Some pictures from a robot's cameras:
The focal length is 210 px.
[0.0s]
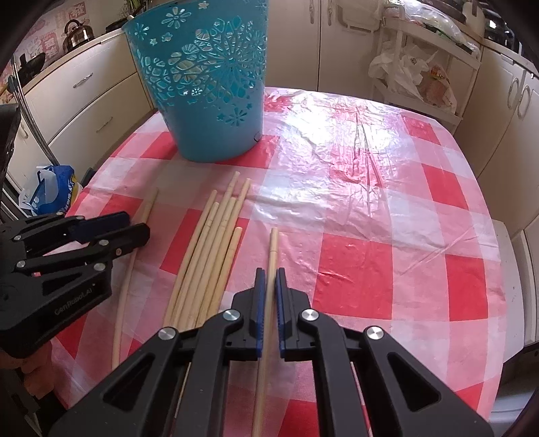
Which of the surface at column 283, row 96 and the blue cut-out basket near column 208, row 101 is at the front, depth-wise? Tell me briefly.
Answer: That would be the blue cut-out basket near column 208, row 101.
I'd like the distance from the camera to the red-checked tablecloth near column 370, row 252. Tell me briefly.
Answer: It's roughly 5.3 inches from the lens.
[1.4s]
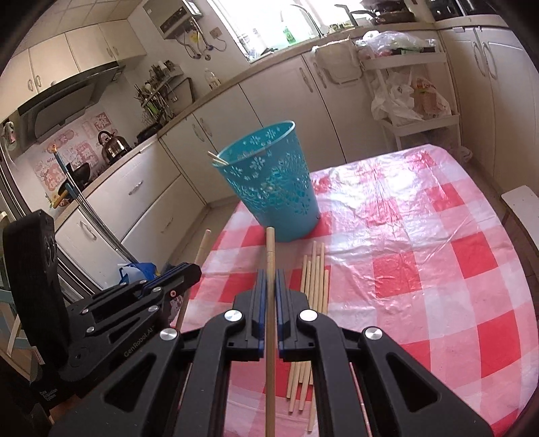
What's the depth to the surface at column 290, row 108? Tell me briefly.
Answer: 38.0 inches, roughly.
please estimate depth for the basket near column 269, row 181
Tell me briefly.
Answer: 10.0 inches from the camera.
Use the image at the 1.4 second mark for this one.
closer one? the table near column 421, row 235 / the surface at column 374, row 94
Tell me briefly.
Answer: The table near column 421, row 235, it seems.
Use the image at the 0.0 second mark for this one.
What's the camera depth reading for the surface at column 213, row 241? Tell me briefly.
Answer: It's roughly 5.7 inches from the lens.
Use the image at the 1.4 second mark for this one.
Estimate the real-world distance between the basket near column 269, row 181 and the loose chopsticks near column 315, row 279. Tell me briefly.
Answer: ~5.4 inches
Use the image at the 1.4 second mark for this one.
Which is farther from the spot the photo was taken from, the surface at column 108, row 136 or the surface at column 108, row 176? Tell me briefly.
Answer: I think the surface at column 108, row 136.
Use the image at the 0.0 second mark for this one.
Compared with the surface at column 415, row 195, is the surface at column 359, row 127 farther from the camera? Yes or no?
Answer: Yes
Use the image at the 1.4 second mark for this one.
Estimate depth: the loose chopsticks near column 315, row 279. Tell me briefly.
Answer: Depth: 10.0 inches.
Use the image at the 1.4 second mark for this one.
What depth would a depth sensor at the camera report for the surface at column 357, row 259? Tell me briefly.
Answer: Depth: 9.7 inches.
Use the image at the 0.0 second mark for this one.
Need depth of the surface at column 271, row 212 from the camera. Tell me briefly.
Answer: Around 6.2 inches.
